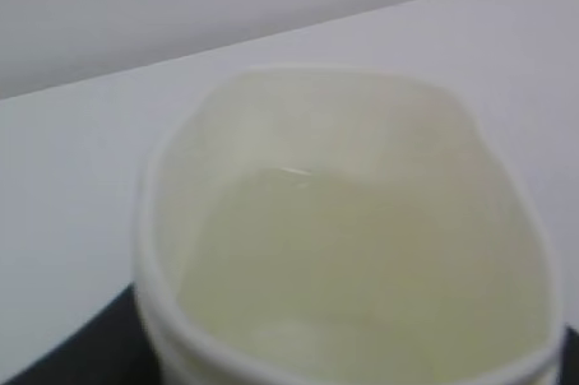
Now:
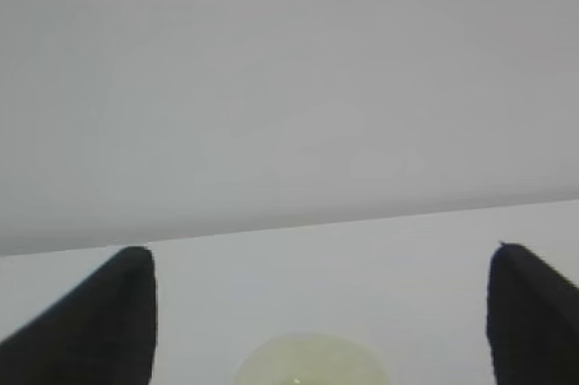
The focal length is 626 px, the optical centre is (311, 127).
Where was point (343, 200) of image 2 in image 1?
[243, 9]
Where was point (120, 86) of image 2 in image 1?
out of view
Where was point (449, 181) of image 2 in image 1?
out of view
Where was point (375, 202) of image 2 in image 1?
[286, 6]
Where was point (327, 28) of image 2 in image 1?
out of view
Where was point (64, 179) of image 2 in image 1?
out of view
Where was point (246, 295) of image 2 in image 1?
[126, 148]
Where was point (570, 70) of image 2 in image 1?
out of view
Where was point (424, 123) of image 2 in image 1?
out of view
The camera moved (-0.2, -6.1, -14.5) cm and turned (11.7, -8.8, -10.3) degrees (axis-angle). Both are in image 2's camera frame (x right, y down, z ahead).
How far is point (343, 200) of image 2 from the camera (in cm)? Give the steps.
Same point in image 1: (243, 9)
Lens distortion: small
Corrected for the turn = (243, 9) rotated by (-11.7, 8.8, 10.3) degrees = (350, 136)
Shift in y = 136 - 200 = -64 px
Pixels from centre = 136 - 127 = 9 px
Depth = (focal length * move down - pixels from centre * move ahead) / shift = (626 * (-6.1) - 9 * (-14.5)) / (-64) = (-3818.6 - (-130.5)) / (-64) = -3688.1 / (-64) = 57.6 cm
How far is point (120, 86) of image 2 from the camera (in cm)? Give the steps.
Same point in image 1: out of view, so can't triangulate
Depth ≈ 46.6 cm
